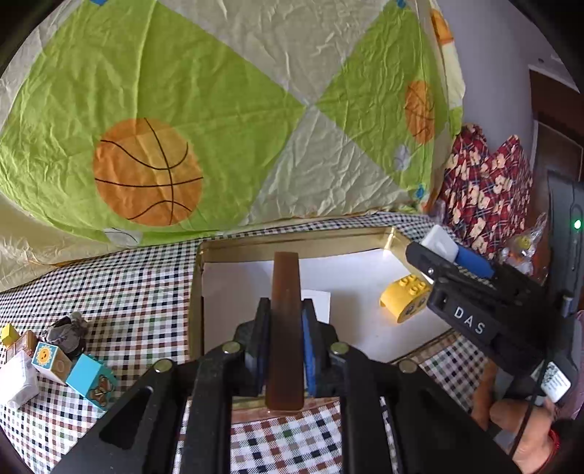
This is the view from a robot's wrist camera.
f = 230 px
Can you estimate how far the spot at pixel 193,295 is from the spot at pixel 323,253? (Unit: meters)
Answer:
0.188 meters
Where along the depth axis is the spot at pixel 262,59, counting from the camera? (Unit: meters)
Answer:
0.220 meters
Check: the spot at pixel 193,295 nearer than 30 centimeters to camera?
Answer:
yes
